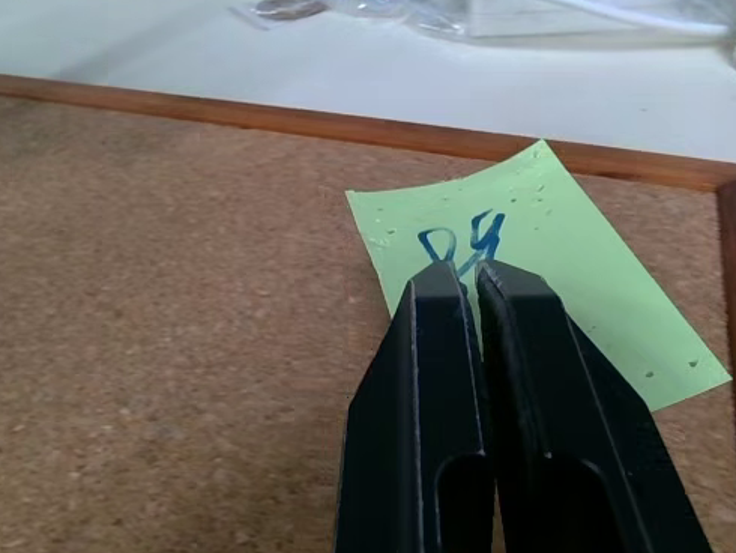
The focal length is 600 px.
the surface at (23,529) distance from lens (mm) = 126
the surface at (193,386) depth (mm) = 152
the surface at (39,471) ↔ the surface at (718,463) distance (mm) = 148
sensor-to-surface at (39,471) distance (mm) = 136
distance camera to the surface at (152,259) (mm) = 193
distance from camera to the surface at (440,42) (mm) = 355
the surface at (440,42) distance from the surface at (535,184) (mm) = 225
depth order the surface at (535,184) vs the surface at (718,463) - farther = surface at (535,184)
